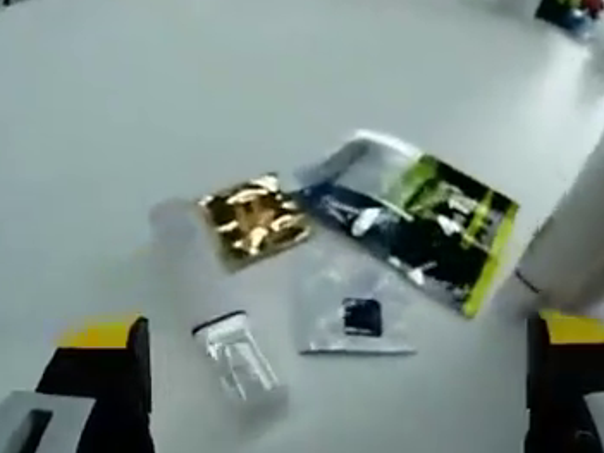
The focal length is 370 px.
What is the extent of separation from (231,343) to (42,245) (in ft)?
0.50

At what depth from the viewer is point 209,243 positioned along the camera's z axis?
221 millimetres

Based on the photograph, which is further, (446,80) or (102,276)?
(446,80)

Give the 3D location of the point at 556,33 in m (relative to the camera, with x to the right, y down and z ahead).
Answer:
(0.715, -0.509, 0.728)

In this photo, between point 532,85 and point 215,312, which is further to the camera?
point 532,85

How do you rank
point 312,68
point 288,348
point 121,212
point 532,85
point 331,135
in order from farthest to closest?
1. point 532,85
2. point 312,68
3. point 331,135
4. point 121,212
5. point 288,348

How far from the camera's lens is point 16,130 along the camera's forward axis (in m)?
0.27

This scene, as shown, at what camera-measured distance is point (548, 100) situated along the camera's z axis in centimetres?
40.9

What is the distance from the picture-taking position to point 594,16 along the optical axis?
2.369 ft

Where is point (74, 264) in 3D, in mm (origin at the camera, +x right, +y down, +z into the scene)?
(-143, 30, 199)

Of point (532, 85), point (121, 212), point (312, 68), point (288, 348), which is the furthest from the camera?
point (532, 85)

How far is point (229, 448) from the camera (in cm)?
14.7

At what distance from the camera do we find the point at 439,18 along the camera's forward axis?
23.27 inches

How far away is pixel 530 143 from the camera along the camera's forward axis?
327 millimetres

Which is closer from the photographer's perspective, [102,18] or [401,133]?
[401,133]

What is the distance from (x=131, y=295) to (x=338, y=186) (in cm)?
15.7

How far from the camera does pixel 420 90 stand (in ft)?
1.22

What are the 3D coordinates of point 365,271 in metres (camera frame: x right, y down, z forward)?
(0.038, 0.027, 0.217)

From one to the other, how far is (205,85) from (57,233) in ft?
0.69

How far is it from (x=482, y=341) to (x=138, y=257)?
211mm

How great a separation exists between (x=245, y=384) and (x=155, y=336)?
0.06 m

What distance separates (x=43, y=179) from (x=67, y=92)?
0.464ft

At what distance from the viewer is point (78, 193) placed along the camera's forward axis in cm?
23.4
